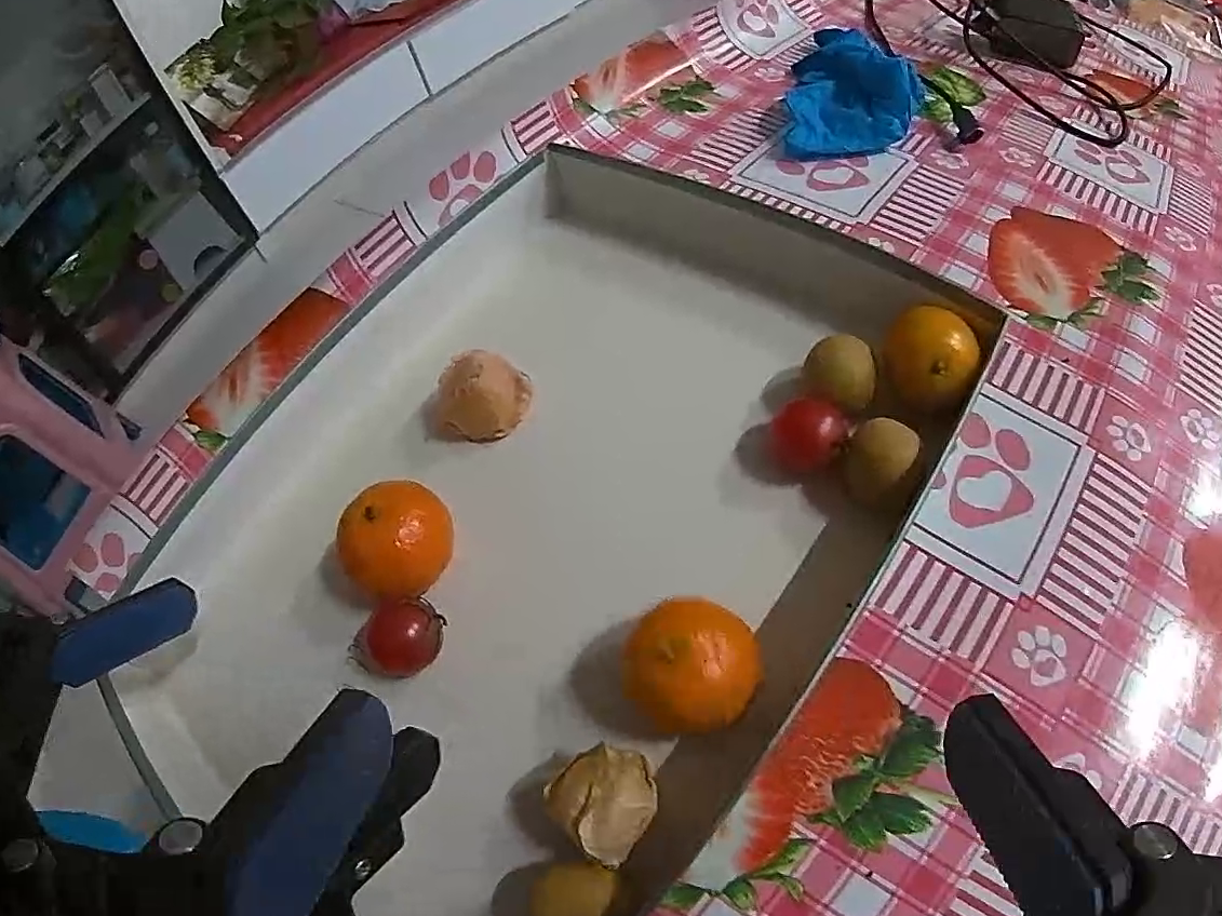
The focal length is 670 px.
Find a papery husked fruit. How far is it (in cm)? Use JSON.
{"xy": [482, 396], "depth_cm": 21.4}
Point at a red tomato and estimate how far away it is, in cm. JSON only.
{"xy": [403, 637], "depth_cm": 17.7}
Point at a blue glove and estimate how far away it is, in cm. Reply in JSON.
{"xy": [851, 95], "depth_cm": 29.9}
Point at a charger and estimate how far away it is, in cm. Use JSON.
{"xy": [1025, 24], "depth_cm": 30.7}
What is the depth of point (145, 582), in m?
0.19
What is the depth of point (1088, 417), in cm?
20.6
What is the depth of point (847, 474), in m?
0.20
